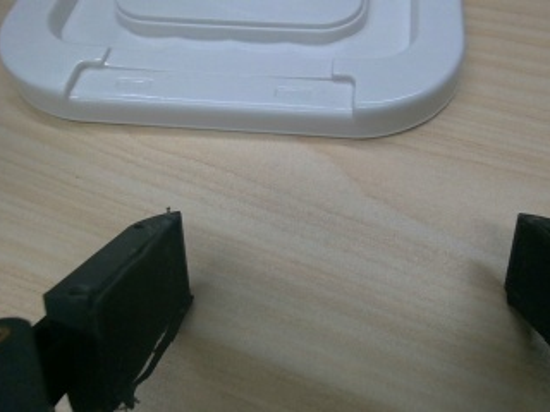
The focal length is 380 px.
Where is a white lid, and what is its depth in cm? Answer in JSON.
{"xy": [232, 78], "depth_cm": 12.3}
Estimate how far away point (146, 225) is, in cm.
7.6
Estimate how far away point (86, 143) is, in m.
0.125
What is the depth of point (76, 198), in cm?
11.5
